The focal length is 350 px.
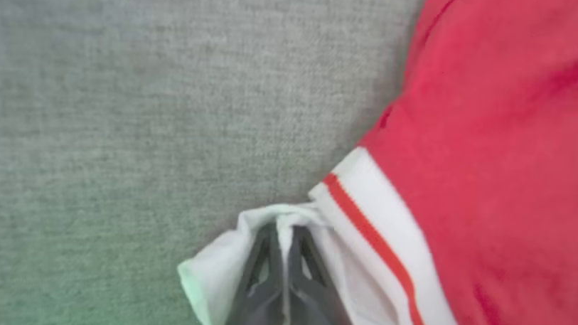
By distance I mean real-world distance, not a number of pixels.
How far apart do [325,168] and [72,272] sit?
7.3 centimetres

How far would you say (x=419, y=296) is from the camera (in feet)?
0.354

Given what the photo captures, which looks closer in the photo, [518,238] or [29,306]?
[29,306]

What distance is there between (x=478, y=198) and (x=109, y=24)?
0.119m

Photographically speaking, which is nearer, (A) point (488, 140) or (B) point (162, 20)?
(B) point (162, 20)

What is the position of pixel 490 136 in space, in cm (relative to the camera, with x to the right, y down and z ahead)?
(6.5, -0.8, 11.1)

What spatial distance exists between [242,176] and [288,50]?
0.118 ft

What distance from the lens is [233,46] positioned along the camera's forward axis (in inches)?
3.60

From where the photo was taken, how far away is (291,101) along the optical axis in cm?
9.6

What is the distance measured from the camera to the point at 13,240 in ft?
0.271

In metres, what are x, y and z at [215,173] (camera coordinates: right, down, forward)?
(-0.019, 0.003, 0.092)

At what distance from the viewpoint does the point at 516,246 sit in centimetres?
11.0

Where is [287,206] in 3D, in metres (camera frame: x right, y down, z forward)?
(0.000, 0.012, 0.097)

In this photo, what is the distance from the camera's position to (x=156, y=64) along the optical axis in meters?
0.088

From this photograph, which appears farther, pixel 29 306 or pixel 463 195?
pixel 463 195

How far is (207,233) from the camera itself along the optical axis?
9.3cm

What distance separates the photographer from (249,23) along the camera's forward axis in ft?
0.302

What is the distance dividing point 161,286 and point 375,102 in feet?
0.262

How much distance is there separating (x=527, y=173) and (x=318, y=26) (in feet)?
0.268

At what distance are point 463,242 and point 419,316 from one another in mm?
28

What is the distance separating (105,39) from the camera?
0.086 metres
